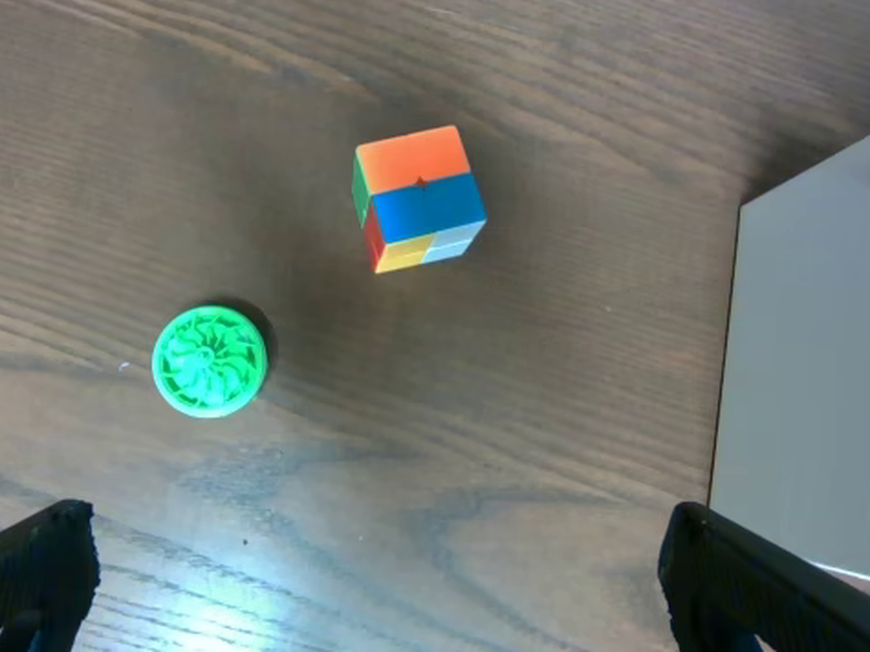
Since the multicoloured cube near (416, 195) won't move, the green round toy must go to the right in the image to meet it.
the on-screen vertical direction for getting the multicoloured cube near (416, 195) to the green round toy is down
